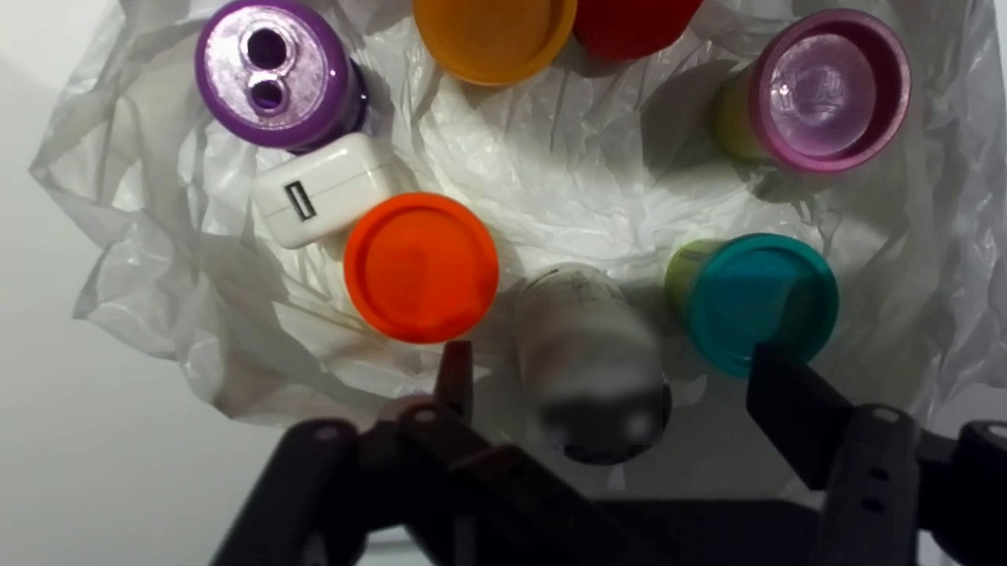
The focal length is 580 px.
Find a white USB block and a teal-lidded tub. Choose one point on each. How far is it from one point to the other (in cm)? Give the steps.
White USB block: pixel (326, 188), depth ≈ 19.3 cm
Teal-lidded tub: pixel (758, 303), depth ≈ 20.1 cm
Difference across the image ≈ 15.3 cm
Depth difference = 20.1 − 19.3 = 0.8 cm
Total distance = √(difference across the image² + depth difference²) = √(15.3² + 0.8²) = 15.3 cm
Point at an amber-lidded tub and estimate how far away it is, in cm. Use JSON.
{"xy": [496, 40], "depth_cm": 18.1}
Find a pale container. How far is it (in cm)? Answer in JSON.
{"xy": [582, 338], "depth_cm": 17.0}
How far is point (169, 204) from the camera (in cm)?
21.2
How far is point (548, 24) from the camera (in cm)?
18.0
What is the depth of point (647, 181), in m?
0.239
